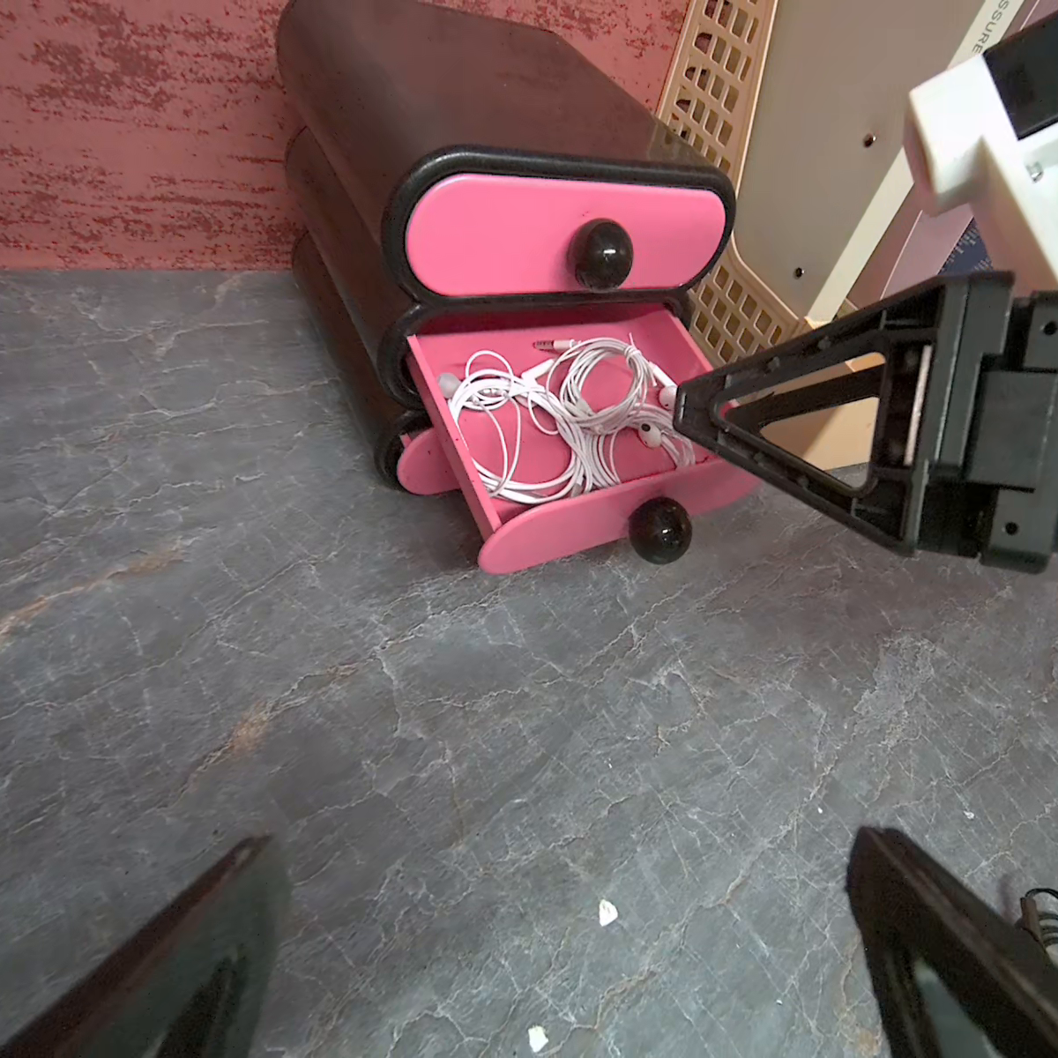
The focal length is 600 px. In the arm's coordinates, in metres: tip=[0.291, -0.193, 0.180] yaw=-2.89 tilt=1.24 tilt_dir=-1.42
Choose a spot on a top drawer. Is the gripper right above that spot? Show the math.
Top drawer: pixel (554, 228)
Spot straight below the gripper: (444, 1010)
Error right in the picture ≈ -0.004 m
Error up in the picture ≈ 0.245 m
Picture right, in the arm's axes = (cos(yaw), sin(yaw)) = (cos(-2.89), sin(-2.89)) = (-0.969, -0.249)
Picture up, in the arm's axes = (-sin(yaw), cos(yaw)) = (0.249, -0.969)
Move = error right × picture right + error up × picture up = -0.004 × (-0.969, -0.249) + 0.245 × (0.249, -0.969) = (0.065, -0.236) m
New position = tip + move = (0.291, -0.193) + (0.065, -0.236) = (0.356, -0.429) m
Distance to move = √(0.065² + (-0.236)²) = 0.245 m
Lined up (within 0.02 m)? 0.245 ≥ 0.02, so no
